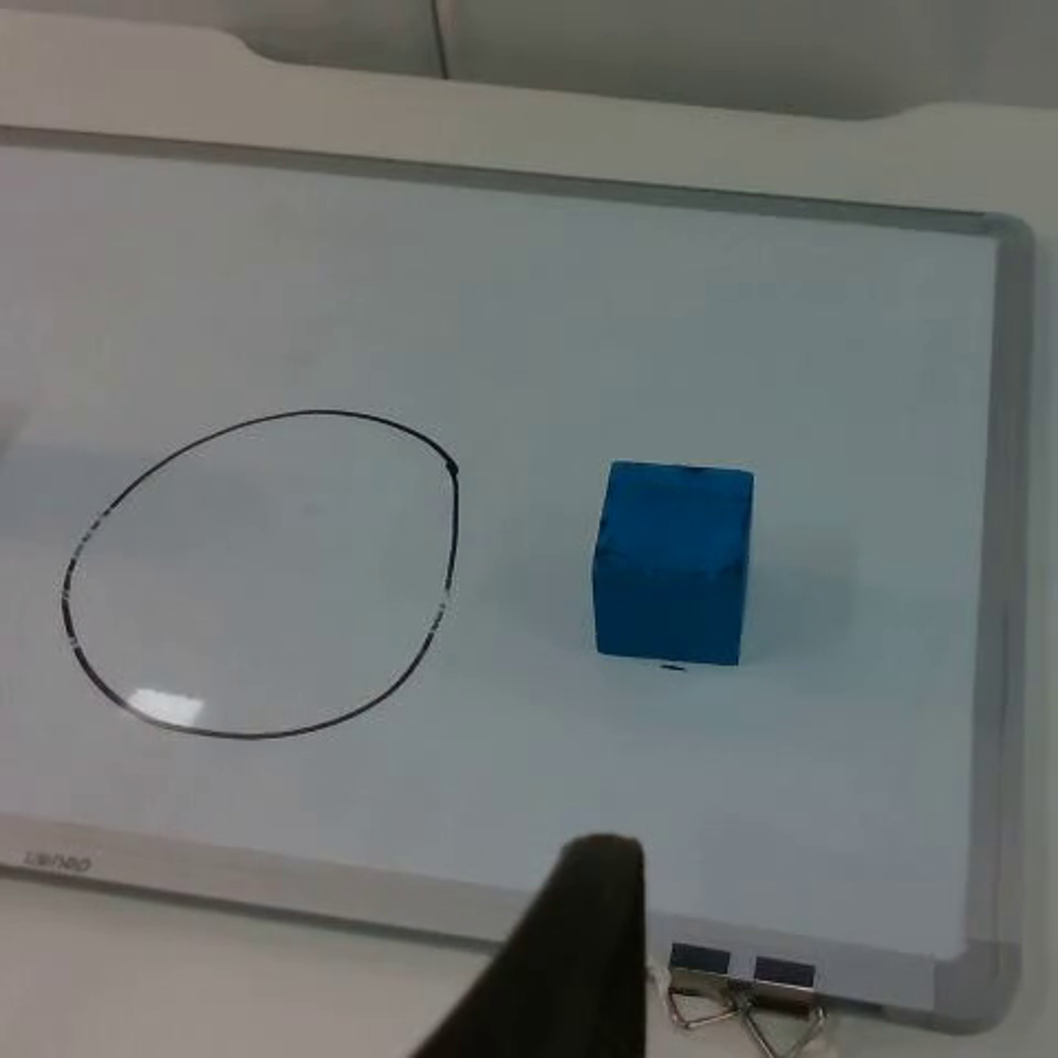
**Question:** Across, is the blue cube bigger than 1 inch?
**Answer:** Yes

